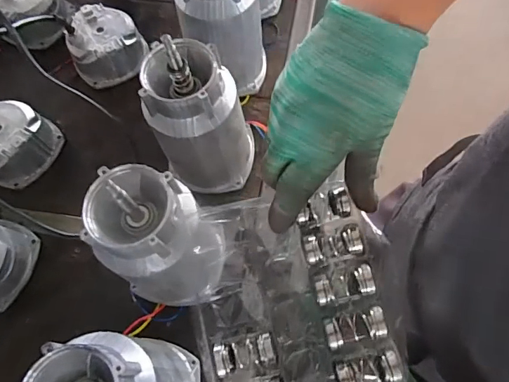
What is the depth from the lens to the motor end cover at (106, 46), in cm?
74.2
